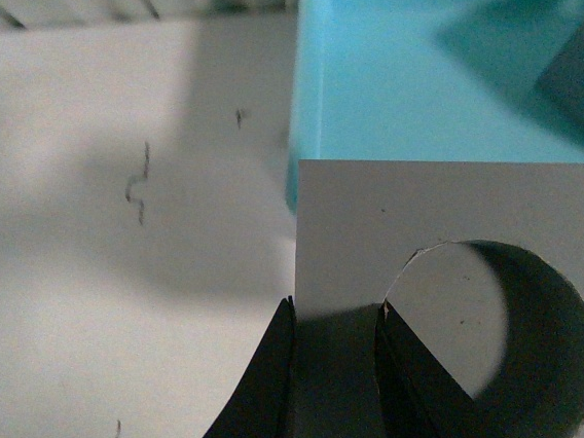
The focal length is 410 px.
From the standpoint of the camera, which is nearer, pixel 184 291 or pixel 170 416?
pixel 170 416

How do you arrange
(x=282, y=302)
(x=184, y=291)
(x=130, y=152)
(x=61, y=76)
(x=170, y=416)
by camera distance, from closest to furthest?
(x=282, y=302) < (x=170, y=416) < (x=184, y=291) < (x=130, y=152) < (x=61, y=76)

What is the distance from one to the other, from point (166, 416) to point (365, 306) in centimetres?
23.1

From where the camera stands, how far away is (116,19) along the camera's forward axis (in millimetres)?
380

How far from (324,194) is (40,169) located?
32.7cm

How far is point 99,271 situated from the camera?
0.31 m

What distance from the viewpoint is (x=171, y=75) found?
0.36 m

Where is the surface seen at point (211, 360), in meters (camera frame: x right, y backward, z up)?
(-0.055, -0.279, -0.096)

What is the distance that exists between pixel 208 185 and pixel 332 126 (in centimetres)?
10.7

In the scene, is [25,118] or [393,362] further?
[25,118]

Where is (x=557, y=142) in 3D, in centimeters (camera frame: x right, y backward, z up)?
(19.4, -29.8, 5.6)

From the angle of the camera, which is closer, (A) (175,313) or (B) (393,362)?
(B) (393,362)

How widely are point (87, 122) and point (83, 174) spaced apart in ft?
0.16

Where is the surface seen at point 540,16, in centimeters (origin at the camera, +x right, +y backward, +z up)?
(20.6, -33.8, 16.8)

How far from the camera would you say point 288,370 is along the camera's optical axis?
7.8cm

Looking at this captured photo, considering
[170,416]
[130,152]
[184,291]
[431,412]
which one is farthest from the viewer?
[130,152]

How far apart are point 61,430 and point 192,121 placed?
0.803 feet

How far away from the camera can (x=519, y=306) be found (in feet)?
0.34

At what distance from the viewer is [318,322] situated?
9.5 centimetres

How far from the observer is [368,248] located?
0.321 feet

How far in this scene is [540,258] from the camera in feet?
0.31

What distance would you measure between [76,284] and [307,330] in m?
0.27

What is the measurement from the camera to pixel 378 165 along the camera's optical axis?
102mm
